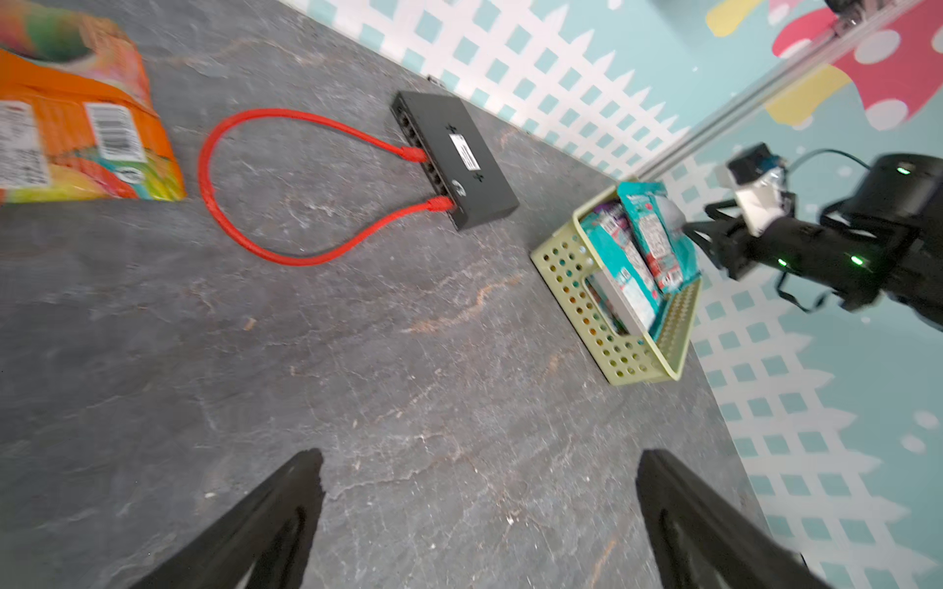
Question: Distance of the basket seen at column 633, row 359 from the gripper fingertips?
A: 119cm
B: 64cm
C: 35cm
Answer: C

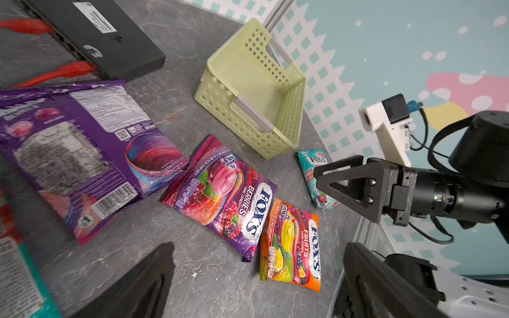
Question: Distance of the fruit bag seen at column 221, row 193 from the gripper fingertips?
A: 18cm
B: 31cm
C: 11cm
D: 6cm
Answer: A

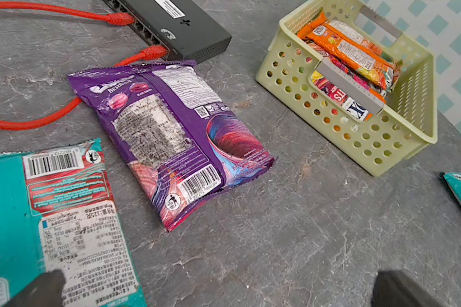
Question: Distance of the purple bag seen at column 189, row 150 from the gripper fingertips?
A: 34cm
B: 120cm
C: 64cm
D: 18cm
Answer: D

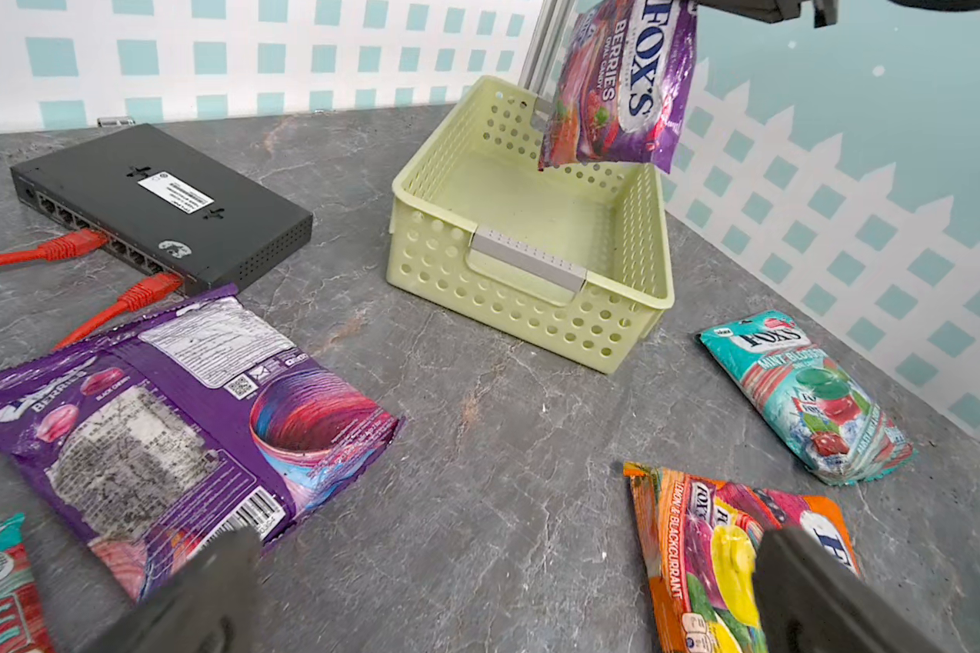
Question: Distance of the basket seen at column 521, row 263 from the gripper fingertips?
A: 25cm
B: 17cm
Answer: A

